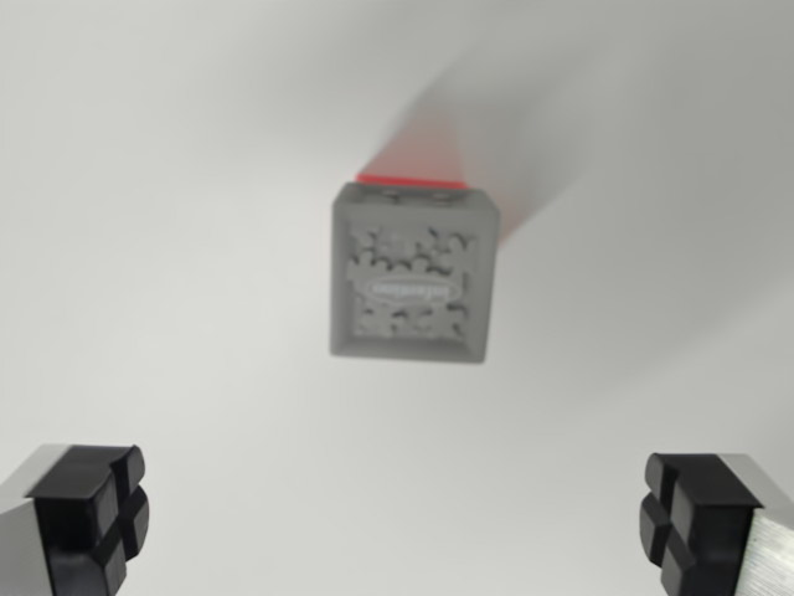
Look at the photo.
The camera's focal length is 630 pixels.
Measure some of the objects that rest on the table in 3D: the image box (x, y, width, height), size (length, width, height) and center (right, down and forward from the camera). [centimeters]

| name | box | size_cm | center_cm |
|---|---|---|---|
| gray toy block | [331, 183, 169, 180] | [5.3, 5.3, 10.6] | [0.6, -2.1, 26.0] |

